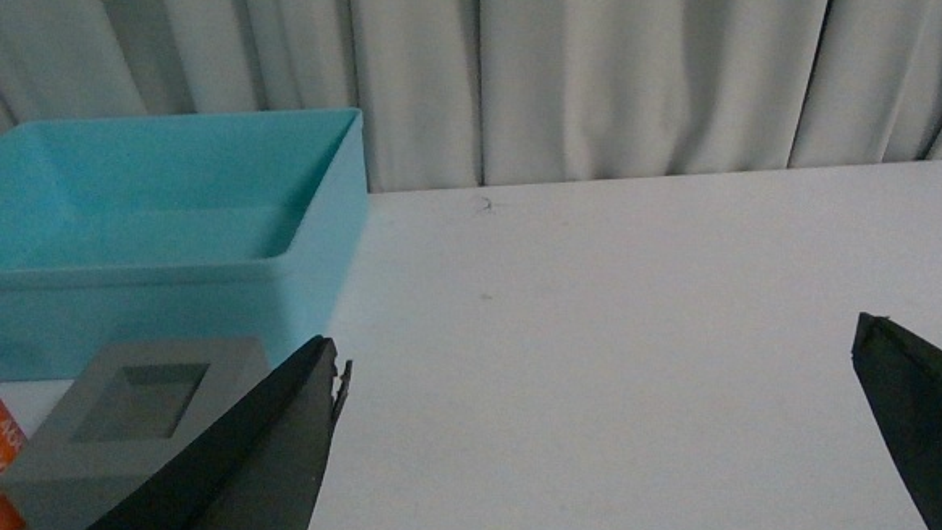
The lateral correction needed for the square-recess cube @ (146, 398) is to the left.
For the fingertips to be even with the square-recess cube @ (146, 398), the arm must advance 0.17 metres.
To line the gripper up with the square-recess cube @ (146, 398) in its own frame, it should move 0.21 metres to the left and 0.20 metres down.
